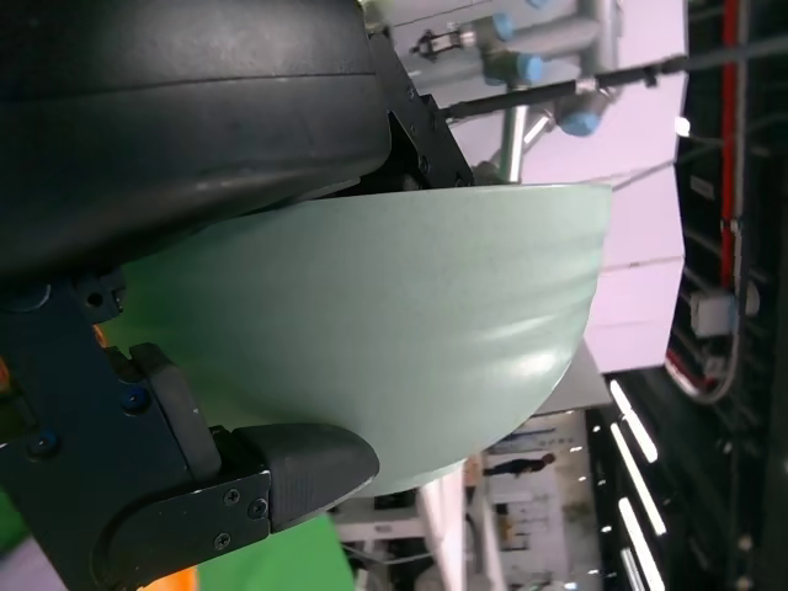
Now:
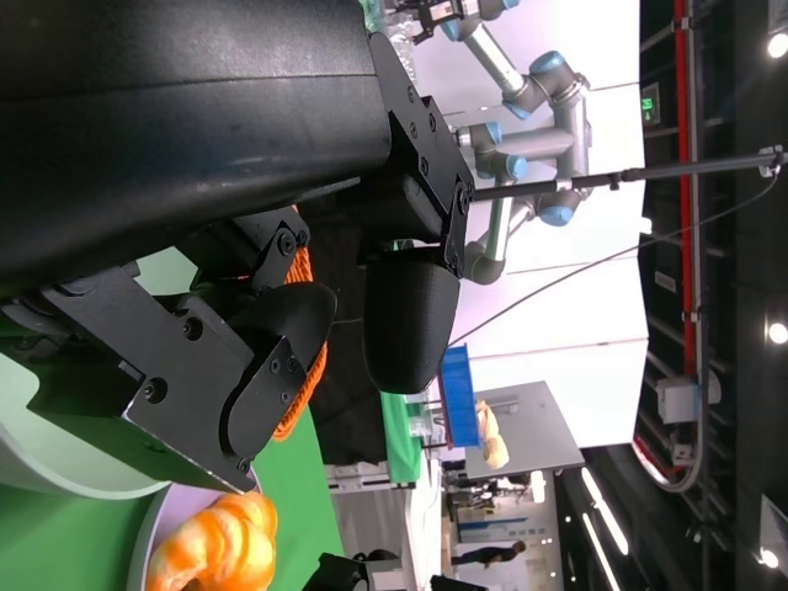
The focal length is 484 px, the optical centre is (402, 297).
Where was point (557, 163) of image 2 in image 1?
[580, 60]
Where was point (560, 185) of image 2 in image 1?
[581, 86]
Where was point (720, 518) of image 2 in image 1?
[752, 429]
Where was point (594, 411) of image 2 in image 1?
[623, 335]
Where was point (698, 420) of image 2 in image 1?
[734, 332]
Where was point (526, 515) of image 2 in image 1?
[555, 426]
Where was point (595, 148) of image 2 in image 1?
[627, 37]
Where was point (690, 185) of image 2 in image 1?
[735, 74]
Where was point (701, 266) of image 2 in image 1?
[744, 169]
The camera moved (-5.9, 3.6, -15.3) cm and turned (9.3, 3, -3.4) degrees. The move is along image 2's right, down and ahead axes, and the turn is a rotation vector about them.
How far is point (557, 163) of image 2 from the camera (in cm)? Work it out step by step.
Same point in image 1: (580, 60)
Lens distortion: small
Without the rotation = (580, 60) rotated by (-9.3, -3, 3.4) degrees = (552, 163)
Shift in x = 552 - 557 = -5 px, too small to triangulate
Depth ~ 184.4 cm
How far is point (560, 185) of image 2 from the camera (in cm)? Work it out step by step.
Same point in image 1: (581, 86)
Lens distortion: small
Without the rotation = (581, 86) rotated by (-9.3, -3, 3.4) degrees = (553, 186)
Shift in x = 553 - 560 = -7 px, too small to triangulate
Depth ~ 104.1 cm
